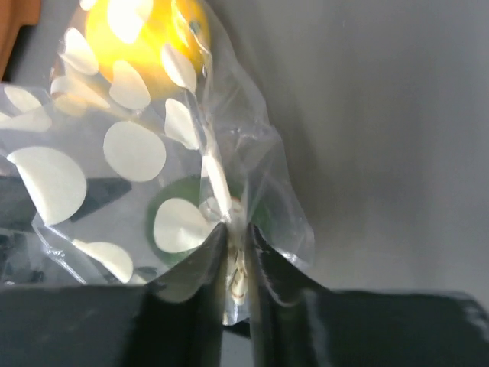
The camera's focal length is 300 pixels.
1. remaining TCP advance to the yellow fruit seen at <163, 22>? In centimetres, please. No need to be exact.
10 cm
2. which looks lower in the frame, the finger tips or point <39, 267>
Point <39, 267>
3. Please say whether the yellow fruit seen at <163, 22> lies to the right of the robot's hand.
No
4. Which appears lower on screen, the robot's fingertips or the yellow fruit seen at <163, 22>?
The robot's fingertips
